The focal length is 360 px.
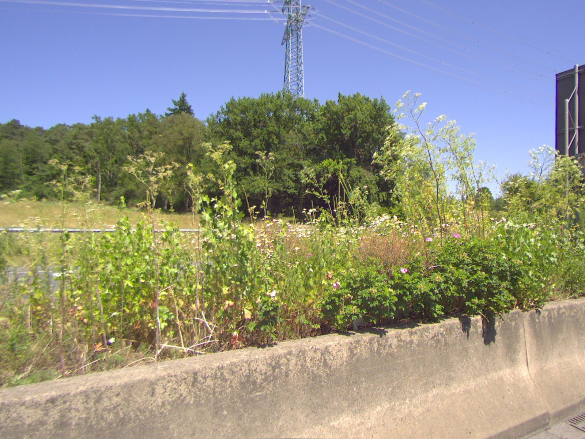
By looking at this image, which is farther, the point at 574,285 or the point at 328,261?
the point at 574,285

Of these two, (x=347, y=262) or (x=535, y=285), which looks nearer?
(x=347, y=262)

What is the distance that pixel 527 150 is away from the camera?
4769 millimetres

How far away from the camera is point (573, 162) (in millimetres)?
5963

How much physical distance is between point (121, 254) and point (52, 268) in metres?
0.66

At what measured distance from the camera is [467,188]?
128 inches

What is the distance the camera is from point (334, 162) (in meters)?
45.5

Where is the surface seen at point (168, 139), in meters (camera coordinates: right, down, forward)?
(-21.00, -12.86, 60.87)

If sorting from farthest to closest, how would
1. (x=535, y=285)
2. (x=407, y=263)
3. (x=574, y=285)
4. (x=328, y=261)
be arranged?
(x=574, y=285)
(x=535, y=285)
(x=328, y=261)
(x=407, y=263)

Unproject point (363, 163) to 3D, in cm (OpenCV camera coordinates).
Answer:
(993, -743, 4992)

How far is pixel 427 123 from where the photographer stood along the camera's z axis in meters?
3.32

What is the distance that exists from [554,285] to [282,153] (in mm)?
43714

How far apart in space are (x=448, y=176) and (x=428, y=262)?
0.96 m

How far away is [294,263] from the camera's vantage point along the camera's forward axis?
307 centimetres

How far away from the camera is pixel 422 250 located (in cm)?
277

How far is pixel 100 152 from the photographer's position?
75.3 metres

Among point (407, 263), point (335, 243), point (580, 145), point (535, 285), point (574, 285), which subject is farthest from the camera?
point (580, 145)

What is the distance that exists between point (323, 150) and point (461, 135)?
56.2 metres

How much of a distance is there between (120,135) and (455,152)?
8825 centimetres

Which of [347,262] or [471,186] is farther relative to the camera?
[471,186]

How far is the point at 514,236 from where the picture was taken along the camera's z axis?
325 centimetres

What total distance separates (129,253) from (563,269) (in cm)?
429

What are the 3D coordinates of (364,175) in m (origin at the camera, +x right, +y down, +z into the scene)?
(8.90, -5.27, 44.67)
